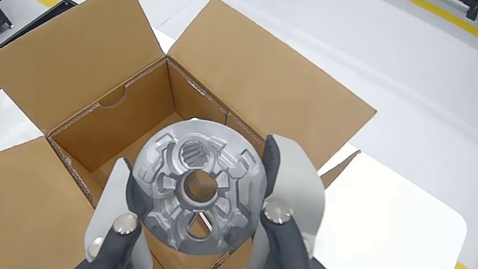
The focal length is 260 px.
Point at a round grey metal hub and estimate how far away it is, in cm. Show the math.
Location: (210, 162)
Endpoints: (186, 120), (218, 253)
Apparent size = √((218 - 186)² + (253 - 120)²) = 137 px
Actual size ≈ 6.0 cm
Depth = focal length × actual size / apparent size = 260 × 6.0 / 137 = 11.4 cm
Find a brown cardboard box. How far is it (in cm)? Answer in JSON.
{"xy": [93, 76], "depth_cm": 38.9}
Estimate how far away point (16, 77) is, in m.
0.335
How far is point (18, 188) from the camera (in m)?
0.322
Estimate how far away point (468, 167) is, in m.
1.189
